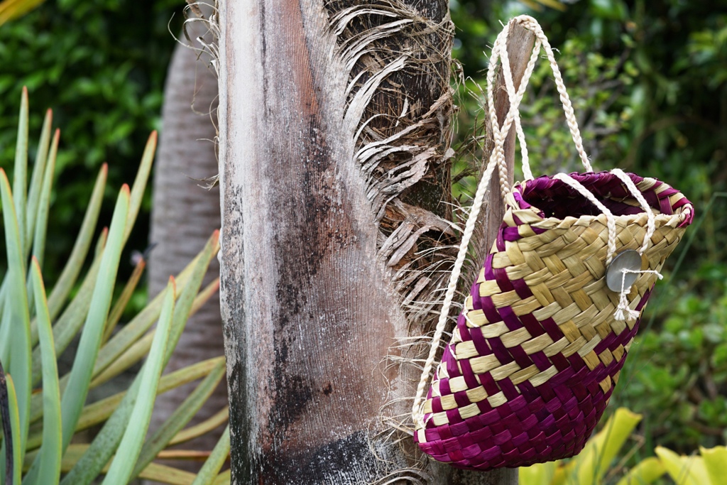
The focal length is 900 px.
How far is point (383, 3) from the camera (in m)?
1.235
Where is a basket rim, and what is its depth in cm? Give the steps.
Location: (619, 219)
Endpoints: (506, 202), (693, 207)
Span in pixels = √((693 - 506)² + (207 - 202)²) = 187 px
Physical span ≈ 22.6 cm
Distance = focal length × physical span / span in pixels = 900 × 22.6 / 187 = 108.8 cm
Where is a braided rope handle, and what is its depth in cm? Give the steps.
Location: (502, 172)
Endpoints: (423, 425), (542, 30)
Span in pixels = √((542 - 423)² + (425 - 30)²) = 413 px
Physical span ≈ 53.5 cm
Distance = focal length × physical span / span in pixels = 900 × 53.5 / 413 = 116.6 cm
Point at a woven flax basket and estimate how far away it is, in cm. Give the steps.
Location: (547, 303)
Endpoints: (488, 466), (550, 49)
Span in pixels = √((550 - 488)² + (466 - 49)²) = 422 px
Physical span ≈ 51.3 cm
Distance = focal length × physical span / span in pixels = 900 × 51.3 / 422 = 109.4 cm
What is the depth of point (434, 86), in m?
1.279
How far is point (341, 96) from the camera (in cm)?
123.5
